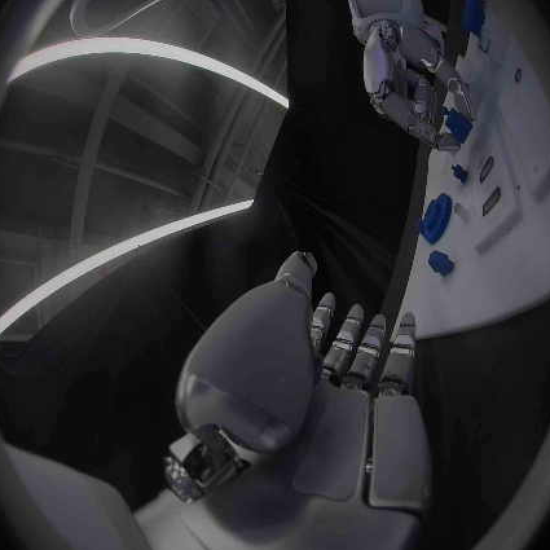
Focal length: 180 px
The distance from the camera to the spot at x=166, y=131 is 1.7 metres.
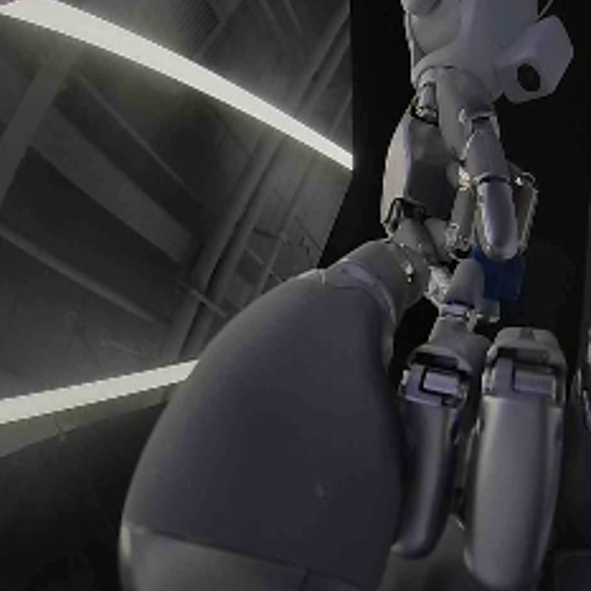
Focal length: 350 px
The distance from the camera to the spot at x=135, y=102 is 2.0 metres.
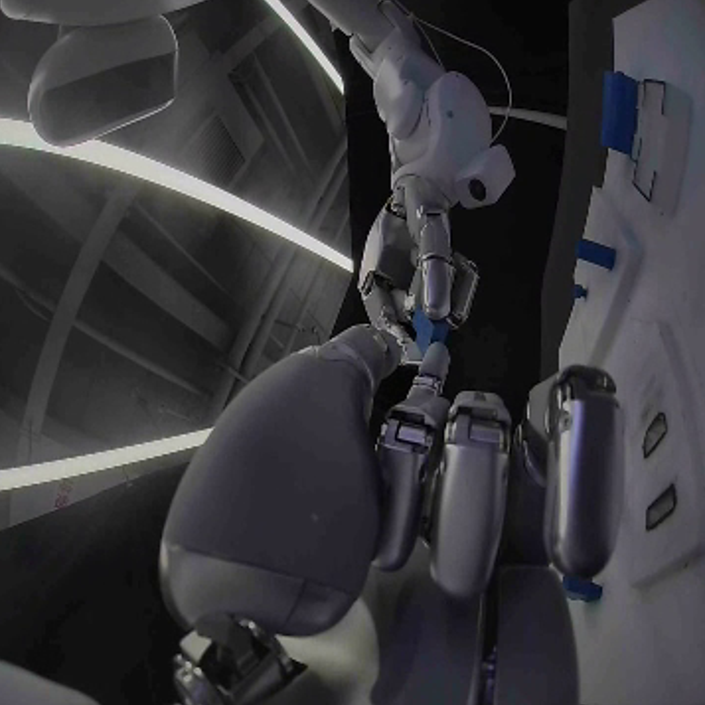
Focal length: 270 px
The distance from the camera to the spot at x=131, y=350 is 1.8 metres.
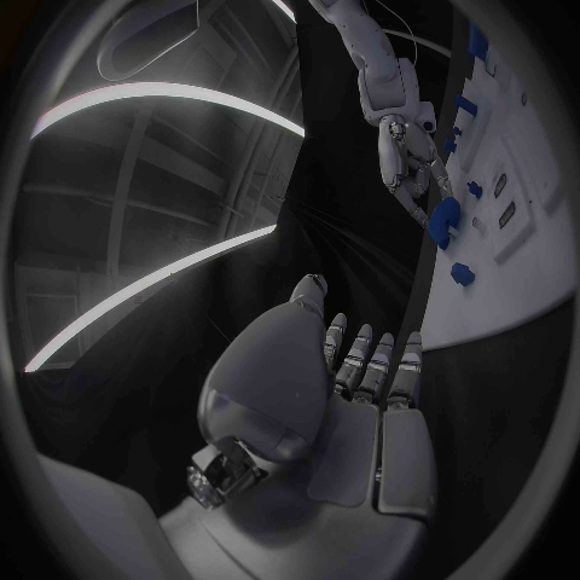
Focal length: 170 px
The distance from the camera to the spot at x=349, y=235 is 1.2 metres.
